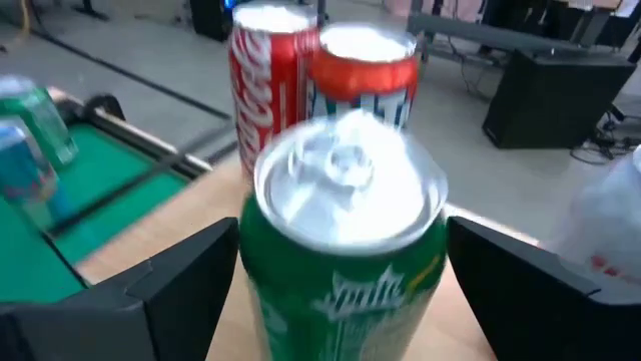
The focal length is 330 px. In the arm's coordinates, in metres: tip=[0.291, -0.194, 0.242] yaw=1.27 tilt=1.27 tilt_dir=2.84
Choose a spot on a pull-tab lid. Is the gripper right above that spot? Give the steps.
Pull-tab lid: pixel (345, 172)
Where the gripper would land: (349, 233)
Error right in the picture ≈ -0.004 m
Error up in the picture ≈ -0.008 m (measured in the arm's xy plane; from this camera angle, the point appears above the landing spot)
Picture right, in the arm's axes = (cos(yaw), sin(yaw)) = (cos(1.27), sin(1.27)) = (0.296, 0.955)
Picture up, in the arm's axes = (-sin(yaw), cos(yaw)) = (-0.955, 0.296)
Move = error right × picture right + error up × picture up = -0.004 × (0.296, 0.955) + (-0.008) × (-0.955, 0.296) = (0.006, -0.006) m
Goal = tip + move = (0.291, -0.194) + (0.006, -0.006) = (0.297, -0.200) m
Length of the move = √(0.006² + (-0.006)²) = 0.008 m
Lined up (within 0.02 m)? 0.008 < 0.02, so yes
